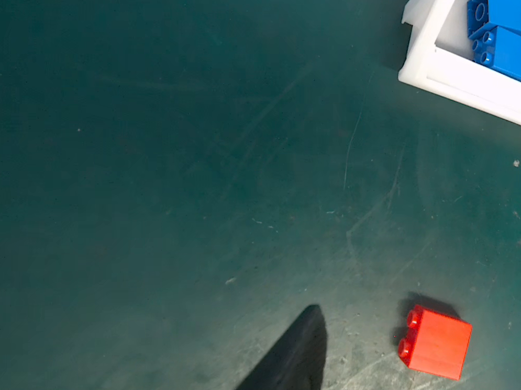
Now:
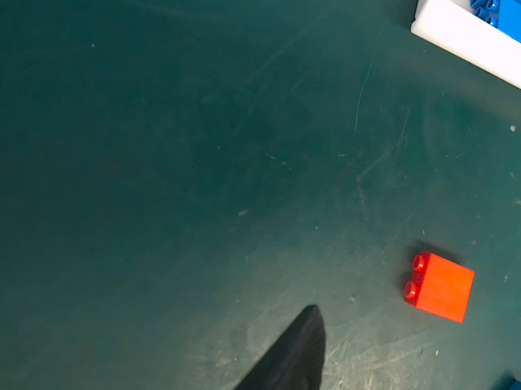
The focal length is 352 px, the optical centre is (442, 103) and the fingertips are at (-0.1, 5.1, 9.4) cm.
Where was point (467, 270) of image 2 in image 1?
[464, 324]
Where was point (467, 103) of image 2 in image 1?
[465, 142]
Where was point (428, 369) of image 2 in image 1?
out of view
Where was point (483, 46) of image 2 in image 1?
[477, 87]
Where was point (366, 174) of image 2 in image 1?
[357, 229]
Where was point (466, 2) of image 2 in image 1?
[462, 34]
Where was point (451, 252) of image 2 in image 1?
[449, 302]
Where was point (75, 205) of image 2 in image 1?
[64, 288]
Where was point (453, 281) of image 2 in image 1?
[448, 337]
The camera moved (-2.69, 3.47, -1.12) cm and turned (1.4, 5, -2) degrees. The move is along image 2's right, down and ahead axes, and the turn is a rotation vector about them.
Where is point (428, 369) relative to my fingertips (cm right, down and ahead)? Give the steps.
Same point in image 1: out of view, so can't triangulate
Estimated depth ≈ 22.4 cm
Right of the camera ≈ -0.9 cm
Down from the camera ≈ 15.8 cm
Offset = (right, down, depth) - fingertips = (-0.9, 15.8, 22.4) - (-0.1, 5.1, 9.4) = (-0.8, 10.7, 13.0) cm
If I closed now, would that point be between the fingertips? no
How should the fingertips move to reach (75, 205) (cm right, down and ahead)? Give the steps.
Same point in image 1: (64, 288)
Lens distortion: small
With the camera's turn undone = (64, 288) rotated by (-1.4, -5, 2) degrees = (-23, 305)
Parallax in y = 305 - 205 = 100 px
Pixels from centre = 305 - 103 = 202 px
Depth = (focal length * move down - pixels from centre * move ahead) / parallax = (352 * 3.47 - 202 * (-1.12)) / 100 = (1221.44 - (-226.24)) / 100 = 1447.68 / 100 = 14.5 cm
Right of the camera ≈ -15.1 cm
Down from the camera ≈ 3.9 cm
Offset = (right, down, depth) - fingertips = (-15.1, 3.9, 14.5) - (-0.1, 5.1, 9.4) = (-15.0, -1.2, 5.1) cm
If I closed now, would that point be between the fingertips? no
